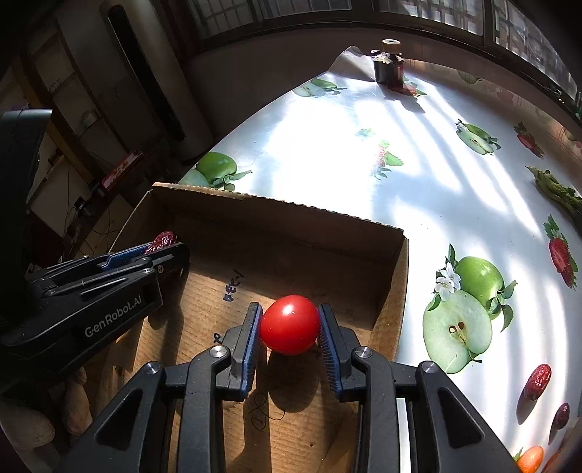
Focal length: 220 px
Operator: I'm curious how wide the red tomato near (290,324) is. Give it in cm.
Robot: 2.9 cm.
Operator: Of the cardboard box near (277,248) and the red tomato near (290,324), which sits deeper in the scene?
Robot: The cardboard box.
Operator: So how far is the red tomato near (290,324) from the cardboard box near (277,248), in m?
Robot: 0.063 m.
